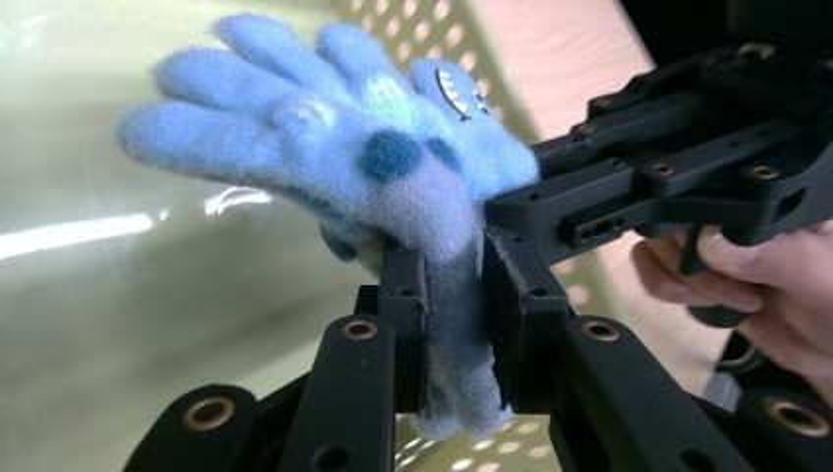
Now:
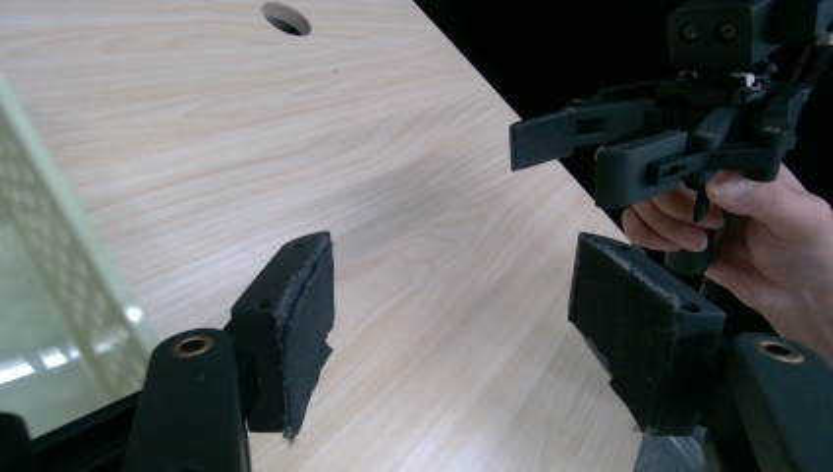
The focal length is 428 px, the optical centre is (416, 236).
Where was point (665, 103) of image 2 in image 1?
moved
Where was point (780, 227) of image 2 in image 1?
moved
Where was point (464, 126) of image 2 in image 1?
[616, 54]
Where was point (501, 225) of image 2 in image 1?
hidden
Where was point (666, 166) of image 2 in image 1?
moved
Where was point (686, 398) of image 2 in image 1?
on the gripper
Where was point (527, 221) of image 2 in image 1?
hidden
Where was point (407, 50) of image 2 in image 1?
out of view
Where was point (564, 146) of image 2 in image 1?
moved
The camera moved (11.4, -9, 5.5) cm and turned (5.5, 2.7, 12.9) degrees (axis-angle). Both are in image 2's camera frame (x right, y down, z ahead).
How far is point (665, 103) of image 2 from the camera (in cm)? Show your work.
Same point in image 1: it moved, so can't triangulate
Depth by eye ≈ 22.8 cm
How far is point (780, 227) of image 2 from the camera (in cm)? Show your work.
Same point in image 1: it moved, so can't triangulate
Depth by eye ≈ 21.1 cm
